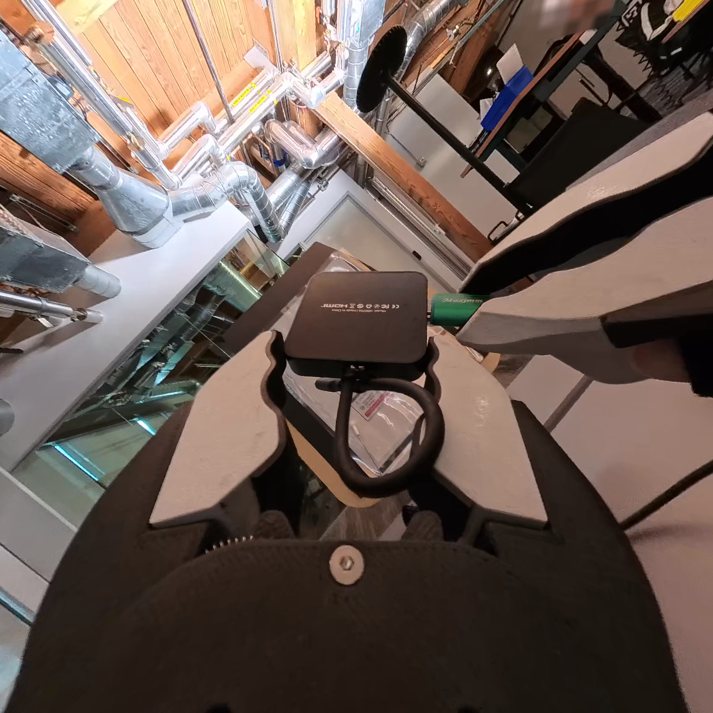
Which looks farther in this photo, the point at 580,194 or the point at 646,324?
the point at 580,194

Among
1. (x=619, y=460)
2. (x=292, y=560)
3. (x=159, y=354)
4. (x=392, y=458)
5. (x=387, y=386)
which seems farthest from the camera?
(x=159, y=354)

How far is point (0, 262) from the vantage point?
1.66 m

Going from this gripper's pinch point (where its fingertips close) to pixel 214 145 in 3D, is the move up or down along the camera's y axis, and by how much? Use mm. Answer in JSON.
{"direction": "up", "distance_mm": 1637}

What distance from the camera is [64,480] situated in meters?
2.72

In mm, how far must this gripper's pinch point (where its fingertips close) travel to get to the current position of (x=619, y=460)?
367

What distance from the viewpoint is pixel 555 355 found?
11.2 centimetres

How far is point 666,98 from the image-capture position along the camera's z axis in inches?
129.13

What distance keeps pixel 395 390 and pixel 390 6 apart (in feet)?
15.80

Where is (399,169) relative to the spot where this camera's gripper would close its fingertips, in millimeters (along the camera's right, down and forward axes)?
(402, -1757, 2682)

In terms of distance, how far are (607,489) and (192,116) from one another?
3.18m

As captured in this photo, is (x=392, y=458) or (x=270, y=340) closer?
(x=270, y=340)

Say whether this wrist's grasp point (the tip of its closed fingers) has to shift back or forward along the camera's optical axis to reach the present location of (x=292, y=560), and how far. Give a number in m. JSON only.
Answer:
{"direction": "back", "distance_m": 0.094}

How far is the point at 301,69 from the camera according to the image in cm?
258.3

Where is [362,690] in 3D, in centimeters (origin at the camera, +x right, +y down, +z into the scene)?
(0.1, 4.3, 3.8)

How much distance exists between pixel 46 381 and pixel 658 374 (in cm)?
362.8

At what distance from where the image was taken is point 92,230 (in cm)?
258.9

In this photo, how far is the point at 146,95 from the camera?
231.9 centimetres

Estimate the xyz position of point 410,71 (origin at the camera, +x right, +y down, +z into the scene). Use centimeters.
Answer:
(76.8, -402.8, 422.2)

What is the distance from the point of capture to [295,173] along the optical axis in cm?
332.5

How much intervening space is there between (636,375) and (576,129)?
1.18m

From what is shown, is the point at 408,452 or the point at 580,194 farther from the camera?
the point at 408,452

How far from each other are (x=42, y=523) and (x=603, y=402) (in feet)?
11.97

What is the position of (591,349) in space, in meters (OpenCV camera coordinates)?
(0.074, -0.002, 0.094)

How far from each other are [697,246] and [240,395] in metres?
0.13

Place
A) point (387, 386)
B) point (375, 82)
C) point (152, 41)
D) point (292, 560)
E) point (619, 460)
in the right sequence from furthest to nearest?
point (152, 41) > point (375, 82) > point (619, 460) > point (387, 386) > point (292, 560)

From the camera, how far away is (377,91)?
176.2cm
